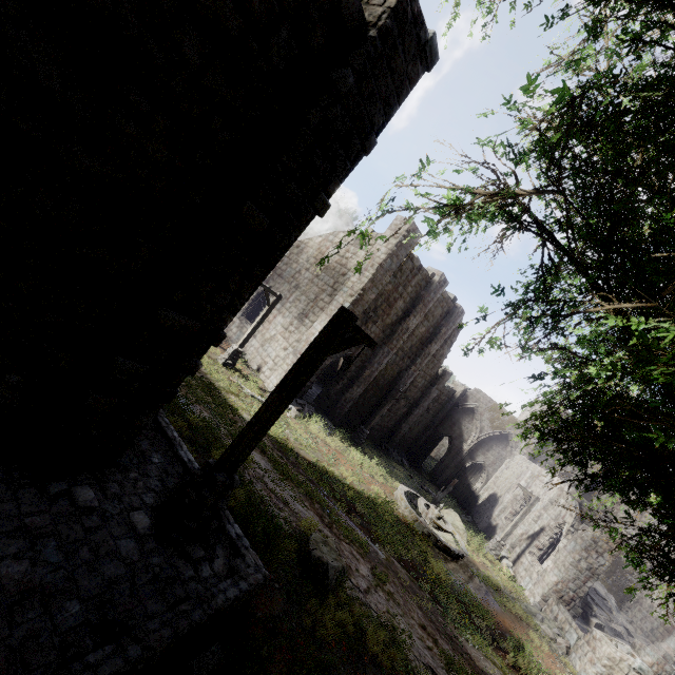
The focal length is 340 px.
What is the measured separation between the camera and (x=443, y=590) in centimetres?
1199

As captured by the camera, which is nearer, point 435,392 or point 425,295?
point 425,295

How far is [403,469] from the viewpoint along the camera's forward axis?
25188mm

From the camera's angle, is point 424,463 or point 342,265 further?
point 424,463

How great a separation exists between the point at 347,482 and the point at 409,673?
7.42m

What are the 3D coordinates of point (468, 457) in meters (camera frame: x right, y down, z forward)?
(12.79, 11.66, 32.88)

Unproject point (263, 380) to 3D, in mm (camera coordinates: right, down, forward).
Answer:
(-4472, 2569, 20297)

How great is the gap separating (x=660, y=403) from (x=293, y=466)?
40.2 feet

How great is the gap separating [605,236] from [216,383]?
1450 cm

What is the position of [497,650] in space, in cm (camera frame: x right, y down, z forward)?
(521, 1019, 1100)

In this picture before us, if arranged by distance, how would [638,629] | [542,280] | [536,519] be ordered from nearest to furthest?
[542,280] < [536,519] < [638,629]

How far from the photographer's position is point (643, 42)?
81.6 inches

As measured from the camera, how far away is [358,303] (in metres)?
18.9

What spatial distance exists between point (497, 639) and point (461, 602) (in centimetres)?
137

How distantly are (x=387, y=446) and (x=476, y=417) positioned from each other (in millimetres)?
10372

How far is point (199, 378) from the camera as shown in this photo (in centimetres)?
1419

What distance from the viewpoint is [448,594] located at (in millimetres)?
12109

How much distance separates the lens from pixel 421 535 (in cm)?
1494

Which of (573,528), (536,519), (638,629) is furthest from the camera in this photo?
(638,629)

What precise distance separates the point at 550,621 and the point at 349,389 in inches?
585

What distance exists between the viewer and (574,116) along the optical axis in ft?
7.26

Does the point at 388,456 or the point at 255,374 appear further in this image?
the point at 388,456

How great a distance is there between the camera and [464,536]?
62.6 ft
